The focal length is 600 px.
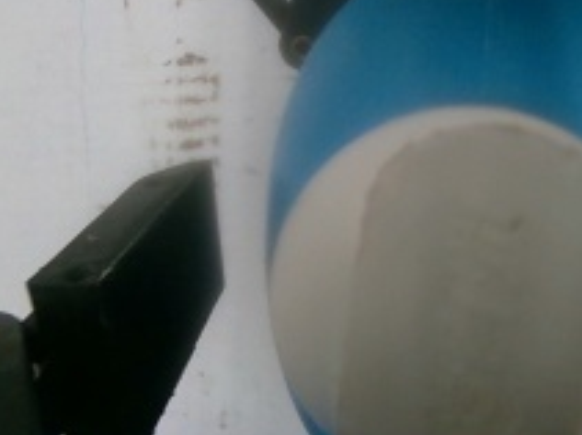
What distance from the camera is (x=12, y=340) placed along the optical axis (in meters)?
0.092

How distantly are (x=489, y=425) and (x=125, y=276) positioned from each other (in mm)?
61

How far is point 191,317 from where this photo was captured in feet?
0.406

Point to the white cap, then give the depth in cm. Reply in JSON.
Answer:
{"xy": [473, 304], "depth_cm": 5.5}

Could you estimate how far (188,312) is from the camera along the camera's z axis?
0.398 ft

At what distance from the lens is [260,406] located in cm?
34.4

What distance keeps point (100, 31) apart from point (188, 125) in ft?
0.231

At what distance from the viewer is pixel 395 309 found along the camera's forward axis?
0.057 m

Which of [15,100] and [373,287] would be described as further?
[15,100]

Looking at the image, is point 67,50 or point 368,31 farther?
point 67,50

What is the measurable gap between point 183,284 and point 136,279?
0.74 inches

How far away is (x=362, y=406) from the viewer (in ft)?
0.202

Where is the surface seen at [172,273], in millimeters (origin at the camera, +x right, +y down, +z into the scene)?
(-21, 10, 114)

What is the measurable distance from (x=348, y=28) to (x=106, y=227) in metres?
0.060

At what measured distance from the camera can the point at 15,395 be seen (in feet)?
0.265

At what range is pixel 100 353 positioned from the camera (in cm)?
9.5

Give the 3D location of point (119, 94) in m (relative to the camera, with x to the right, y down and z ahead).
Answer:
(-0.091, -0.067, 0.337)
